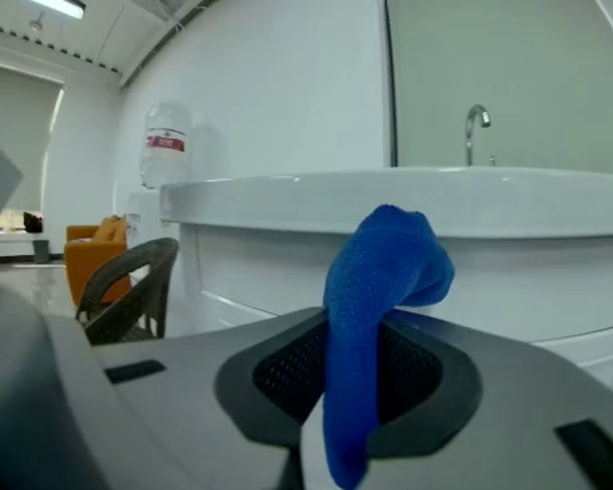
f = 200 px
[request] Which is closer: the spot at pixel column 513, row 143, the spot at pixel column 473, row 170?
[reply] spot at pixel column 473, row 170
[request] Which is closer: the spot at pixel column 522, row 338, the spot at pixel column 341, row 87?
[reply] spot at pixel column 522, row 338
[request] Which is closer: the spot at pixel column 362, row 142, the spot at pixel column 350, row 391?
[reply] spot at pixel column 350, row 391
[request] What's the range from the camera to the spot at pixel column 407, row 51? (in inches)
[reply] 23.2
[request] distance the spot at pixel column 362, row 142 and the spot at pixel column 473, row 170
(in inches)
[reply] 23.7
